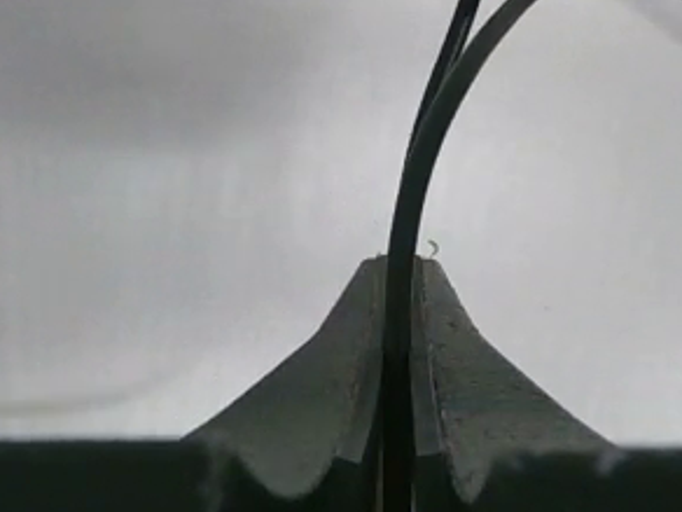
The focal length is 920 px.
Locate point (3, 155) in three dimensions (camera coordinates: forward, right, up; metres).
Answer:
(0.192, -0.071, 0.021)

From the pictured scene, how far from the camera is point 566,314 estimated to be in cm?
23.8

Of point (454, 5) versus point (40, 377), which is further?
point (40, 377)

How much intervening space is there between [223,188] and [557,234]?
0.084m

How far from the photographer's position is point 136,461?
3.4cm

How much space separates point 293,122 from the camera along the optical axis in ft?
0.658

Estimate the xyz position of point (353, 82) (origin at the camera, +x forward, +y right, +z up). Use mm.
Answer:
(199, 2, 38)

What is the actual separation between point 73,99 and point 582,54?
0.113 meters

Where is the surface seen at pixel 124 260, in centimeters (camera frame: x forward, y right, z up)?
(20.8, -5.0, -0.1)

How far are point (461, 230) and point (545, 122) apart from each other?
0.108ft

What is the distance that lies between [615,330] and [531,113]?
7.0 centimetres

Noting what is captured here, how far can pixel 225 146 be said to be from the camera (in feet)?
0.657

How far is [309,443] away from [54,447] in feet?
0.143

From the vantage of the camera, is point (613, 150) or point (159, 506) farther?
point (613, 150)

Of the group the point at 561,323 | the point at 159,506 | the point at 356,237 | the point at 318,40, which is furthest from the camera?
the point at 561,323

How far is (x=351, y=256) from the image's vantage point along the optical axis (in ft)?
0.716

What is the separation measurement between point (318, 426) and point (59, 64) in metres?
0.130

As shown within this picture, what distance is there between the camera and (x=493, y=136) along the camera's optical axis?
211mm

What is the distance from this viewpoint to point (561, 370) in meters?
0.246

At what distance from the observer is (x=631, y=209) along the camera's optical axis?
0.227 m

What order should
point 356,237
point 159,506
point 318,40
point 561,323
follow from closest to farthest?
1. point 159,506
2. point 318,40
3. point 356,237
4. point 561,323

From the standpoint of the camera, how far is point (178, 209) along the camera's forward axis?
205 mm

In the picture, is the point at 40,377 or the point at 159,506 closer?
the point at 159,506
